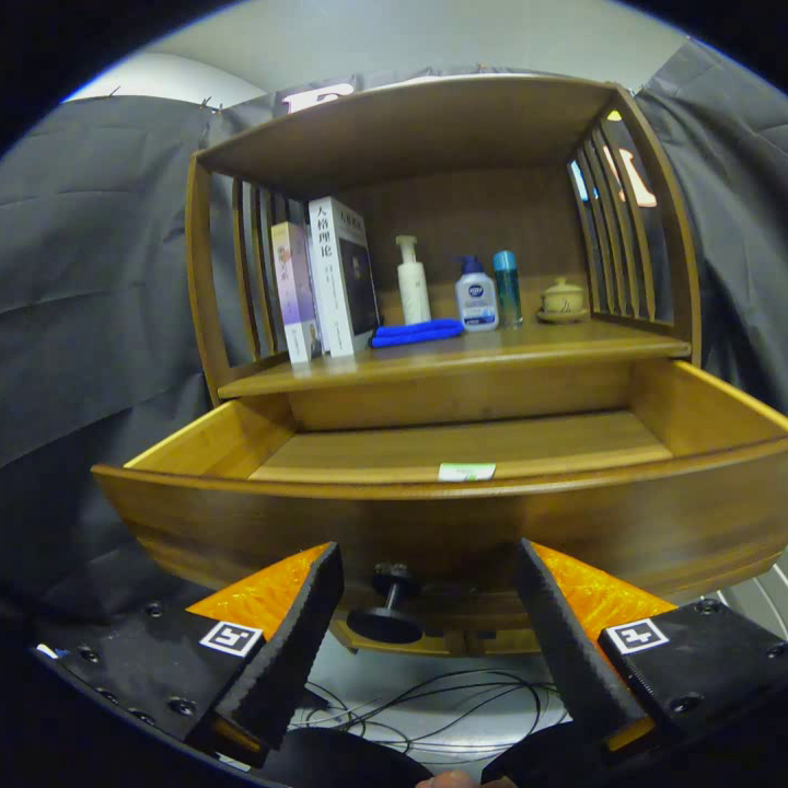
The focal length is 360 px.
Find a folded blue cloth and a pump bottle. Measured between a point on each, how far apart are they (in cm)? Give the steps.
Folded blue cloth: at (417, 333), depth ≈ 49.7 cm
Pump bottle: at (412, 281), depth ≈ 52.8 cm
Offset across the image ≈ 10.6 cm
Depth offset = 52.8 − 49.7 = 3.1 cm
Straight-line distance = √(offset across the image² + depth offset²) = √(10.6² + 3.1²) = 11.0 cm
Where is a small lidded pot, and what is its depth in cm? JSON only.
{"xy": [563, 298], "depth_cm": 50.8}
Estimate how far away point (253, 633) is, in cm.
6.5
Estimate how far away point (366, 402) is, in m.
0.480
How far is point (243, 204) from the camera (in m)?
0.421
